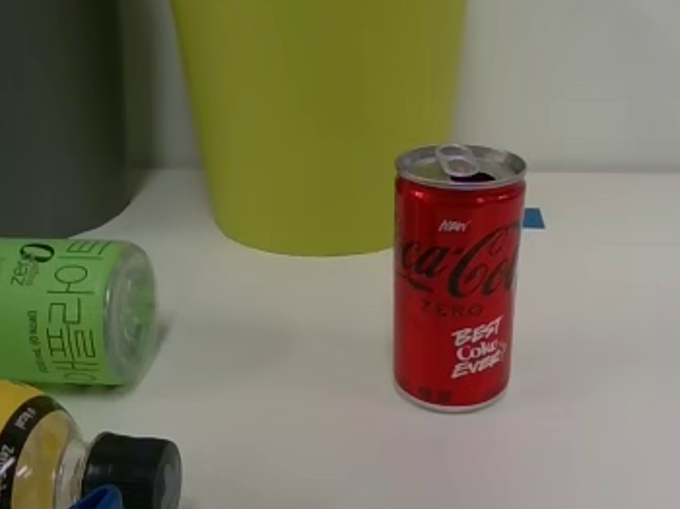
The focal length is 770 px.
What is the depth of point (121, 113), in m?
0.519
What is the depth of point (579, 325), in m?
0.400
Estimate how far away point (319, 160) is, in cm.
44.0
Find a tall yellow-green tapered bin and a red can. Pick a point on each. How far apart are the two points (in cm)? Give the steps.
Tall yellow-green tapered bin: pixel (313, 16), depth ≈ 39.8 cm
Red can: pixel (457, 245), depth ≈ 28.8 cm
Offset in the image plane ≈ 14.2 cm
Depth offset = 39.8 - 28.8 = 11.0 cm
Straight-line distance = √(offset in the image plane² + depth offset²) = √(14.2² + 11.0²) = 18.0 cm
